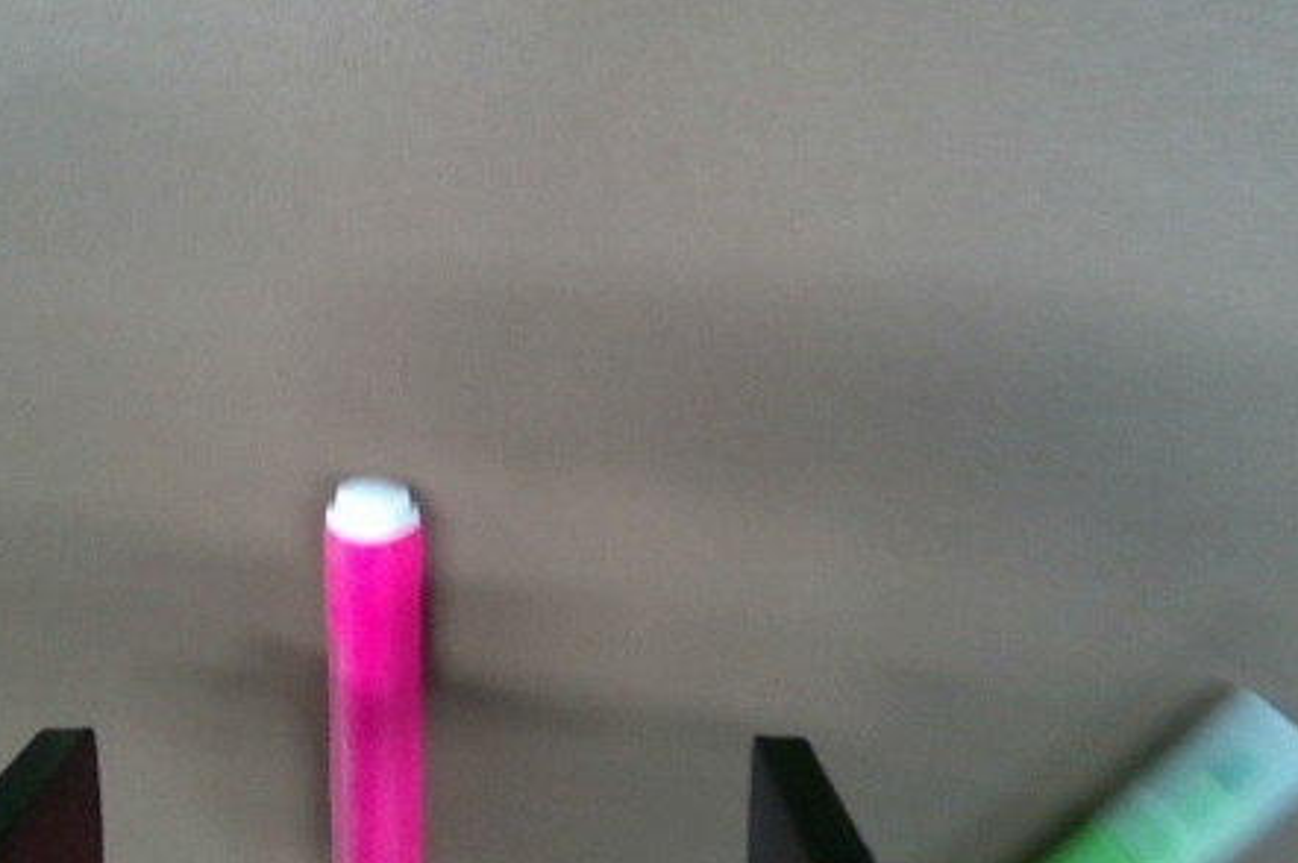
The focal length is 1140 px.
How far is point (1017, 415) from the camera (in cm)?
18.4
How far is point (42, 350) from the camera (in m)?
0.188
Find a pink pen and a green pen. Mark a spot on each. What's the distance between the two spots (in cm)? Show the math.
Pink pen: pixel (374, 776), depth: about 19.2 cm
Green pen: pixel (1167, 832), depth: about 18.9 cm
Gap across the image: about 13.4 cm
Depth gap = 19.2 - 18.9 = 0.3 cm
Distance = sqrt(gap across the image^2 + depth gap^2) = sqrt(13.4^2 + 0.3^2) = 13.4 cm
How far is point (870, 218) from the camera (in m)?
0.178
